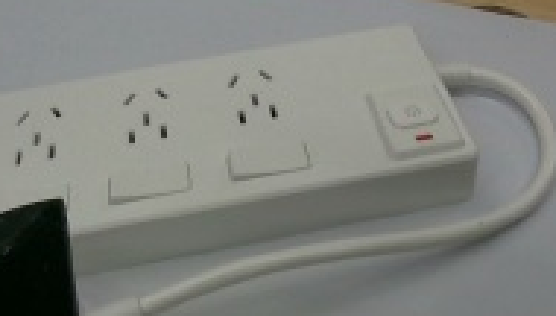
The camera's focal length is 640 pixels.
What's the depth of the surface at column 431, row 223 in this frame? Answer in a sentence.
It's 0.240m away.
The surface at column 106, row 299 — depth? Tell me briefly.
0.230m from the camera.
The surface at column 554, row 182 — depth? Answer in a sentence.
Its depth is about 0.247m.
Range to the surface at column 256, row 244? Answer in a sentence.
It's roughly 0.242m from the lens.
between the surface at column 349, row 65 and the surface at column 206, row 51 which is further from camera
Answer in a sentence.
The surface at column 206, row 51 sits farther back.
